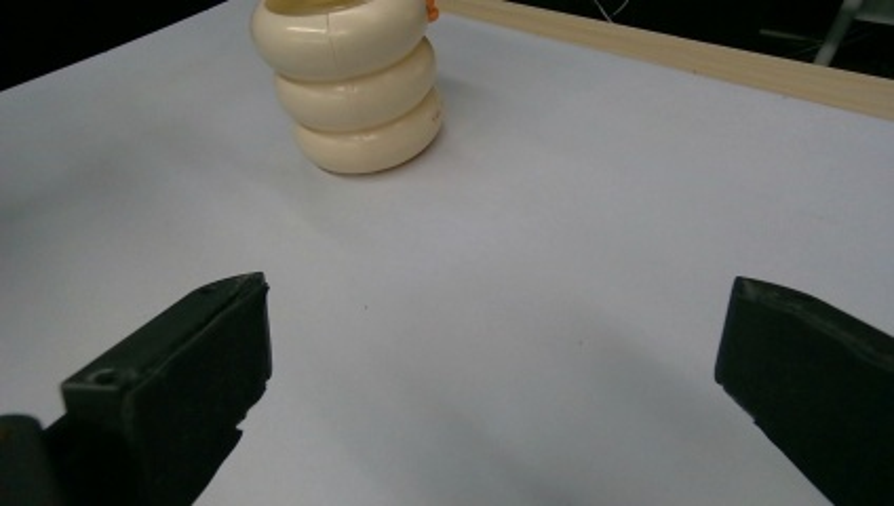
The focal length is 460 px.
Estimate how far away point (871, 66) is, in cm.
138.2
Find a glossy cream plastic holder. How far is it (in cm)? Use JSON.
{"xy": [346, 49], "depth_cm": 23.8}
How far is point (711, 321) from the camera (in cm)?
19.9
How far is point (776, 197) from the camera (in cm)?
24.5
